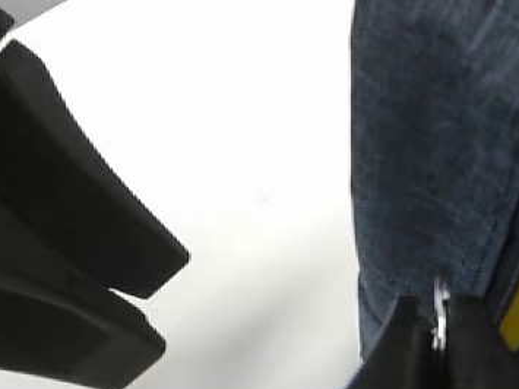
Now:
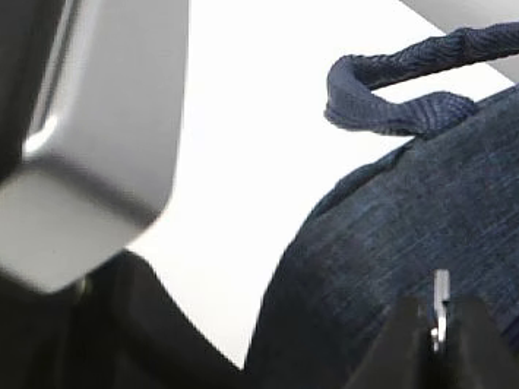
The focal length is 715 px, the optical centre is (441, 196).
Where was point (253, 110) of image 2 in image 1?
[344, 43]
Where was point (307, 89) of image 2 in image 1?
hidden
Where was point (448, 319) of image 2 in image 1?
on the gripper
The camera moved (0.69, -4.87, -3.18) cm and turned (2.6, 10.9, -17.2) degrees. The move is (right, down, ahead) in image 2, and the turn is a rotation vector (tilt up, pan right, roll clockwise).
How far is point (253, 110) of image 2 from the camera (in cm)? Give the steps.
Same point in image 1: (344, 43)
Lens distortion: small
Corrected for the turn = (344, 43) rotated by (-2.6, -10.9, 17.2) degrees = (251, 28)
Shift in y = 28 - 110 = -82 px
Pixels from centre = 28 - 196 = -168 px
Depth = (focal length * move down - pixels from centre * move ahead) / shift = (715 * (-4.87) - (-168) * (-3.18)) / (-82) = (-3482.05 - 534.24) / (-82) = -4016.29 / (-82) = 49.0 cm
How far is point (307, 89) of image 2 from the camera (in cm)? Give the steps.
Same point in image 1: hidden, so can't triangulate
Depth by eye: about 52.2 cm
